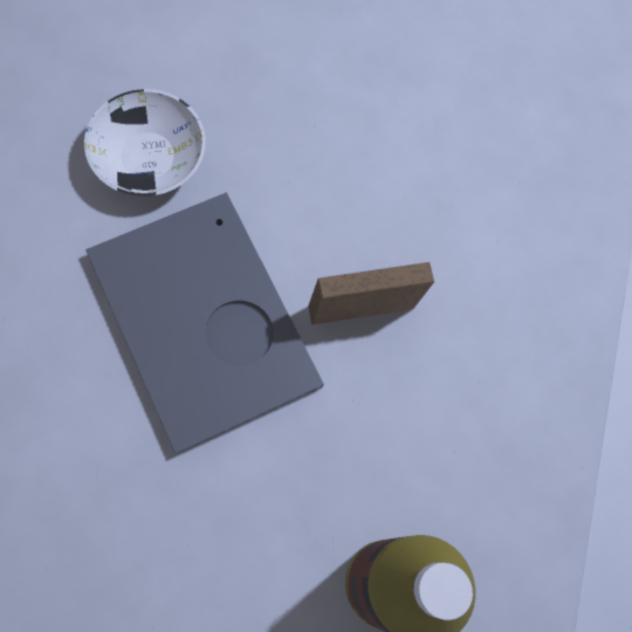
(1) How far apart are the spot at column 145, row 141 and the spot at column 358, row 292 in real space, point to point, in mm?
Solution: 244 mm
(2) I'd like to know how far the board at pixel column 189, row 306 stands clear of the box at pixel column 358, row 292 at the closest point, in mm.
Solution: 16 mm
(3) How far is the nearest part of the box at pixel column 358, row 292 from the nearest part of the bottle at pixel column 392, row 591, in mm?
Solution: 177 mm
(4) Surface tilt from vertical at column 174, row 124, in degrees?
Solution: 51°
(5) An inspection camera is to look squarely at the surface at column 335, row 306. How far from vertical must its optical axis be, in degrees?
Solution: 90°
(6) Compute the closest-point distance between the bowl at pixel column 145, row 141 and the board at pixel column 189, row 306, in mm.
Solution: 19 mm
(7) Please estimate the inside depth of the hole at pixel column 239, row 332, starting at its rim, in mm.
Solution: 5 mm
